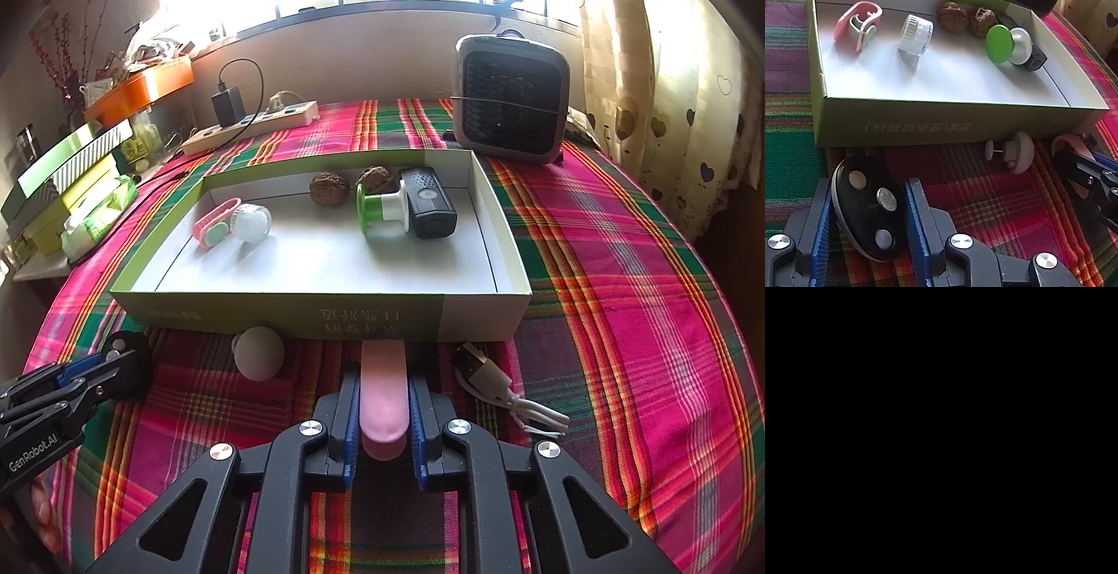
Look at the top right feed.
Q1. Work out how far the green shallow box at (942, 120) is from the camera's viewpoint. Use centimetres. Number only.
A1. 14

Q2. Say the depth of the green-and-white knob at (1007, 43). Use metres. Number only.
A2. 0.23

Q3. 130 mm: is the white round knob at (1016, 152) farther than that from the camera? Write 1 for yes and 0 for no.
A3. 1

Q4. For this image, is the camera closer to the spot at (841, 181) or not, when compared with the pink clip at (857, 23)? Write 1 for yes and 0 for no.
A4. 1

